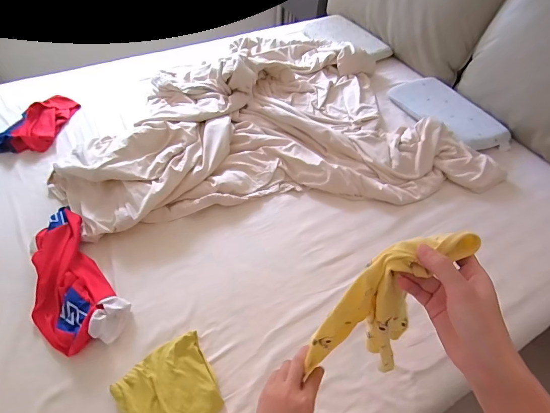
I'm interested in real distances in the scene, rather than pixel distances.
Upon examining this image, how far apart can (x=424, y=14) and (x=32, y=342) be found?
5.936ft

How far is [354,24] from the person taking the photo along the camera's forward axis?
5.913ft

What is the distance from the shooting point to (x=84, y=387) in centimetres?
72.1

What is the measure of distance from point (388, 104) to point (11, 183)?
1458mm

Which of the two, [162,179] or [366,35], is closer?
[162,179]

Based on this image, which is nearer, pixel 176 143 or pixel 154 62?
pixel 176 143

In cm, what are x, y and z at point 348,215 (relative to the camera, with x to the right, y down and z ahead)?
(23.8, 2.8, 105.1)

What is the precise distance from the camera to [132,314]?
822 mm

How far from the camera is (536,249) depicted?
100.5 centimetres

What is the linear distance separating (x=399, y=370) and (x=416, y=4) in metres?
1.51

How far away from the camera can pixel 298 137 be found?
1.22 meters

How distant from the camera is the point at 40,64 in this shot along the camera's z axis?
211.0 centimetres

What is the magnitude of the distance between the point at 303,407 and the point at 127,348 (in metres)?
0.57

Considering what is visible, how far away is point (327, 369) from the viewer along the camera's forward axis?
79.0cm

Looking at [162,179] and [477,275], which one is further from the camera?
[162,179]

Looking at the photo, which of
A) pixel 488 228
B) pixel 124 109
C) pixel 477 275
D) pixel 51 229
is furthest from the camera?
pixel 124 109

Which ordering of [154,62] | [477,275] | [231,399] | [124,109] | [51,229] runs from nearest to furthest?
[477,275]
[231,399]
[51,229]
[124,109]
[154,62]

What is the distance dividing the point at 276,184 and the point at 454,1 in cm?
109.1

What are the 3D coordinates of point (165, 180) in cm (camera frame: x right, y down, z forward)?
(-33.4, -8.1, 99.2)

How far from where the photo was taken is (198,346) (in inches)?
30.53

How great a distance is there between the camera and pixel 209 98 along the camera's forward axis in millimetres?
1282

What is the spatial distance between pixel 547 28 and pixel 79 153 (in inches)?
64.71

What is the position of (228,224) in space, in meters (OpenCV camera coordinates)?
(-0.142, 0.054, 0.989)
